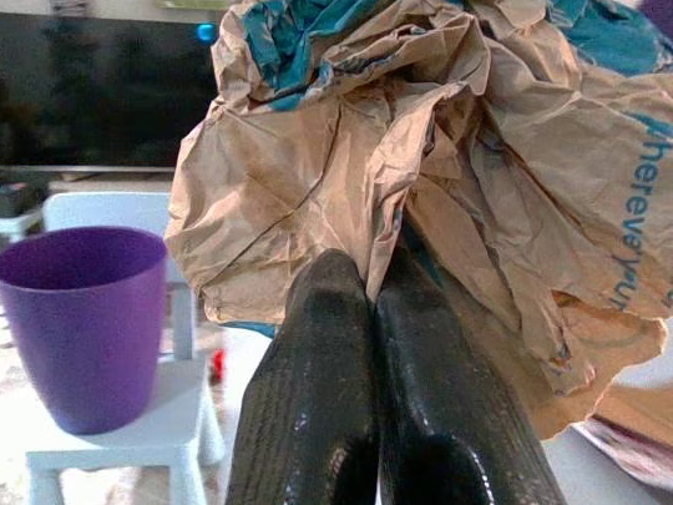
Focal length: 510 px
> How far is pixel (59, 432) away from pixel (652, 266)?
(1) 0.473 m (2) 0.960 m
2
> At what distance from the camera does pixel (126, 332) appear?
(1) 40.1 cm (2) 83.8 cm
2
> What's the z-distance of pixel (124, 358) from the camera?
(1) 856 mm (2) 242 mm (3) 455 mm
1
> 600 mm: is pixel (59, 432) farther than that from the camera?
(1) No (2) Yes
2
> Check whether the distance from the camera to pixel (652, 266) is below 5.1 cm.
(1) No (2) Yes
1
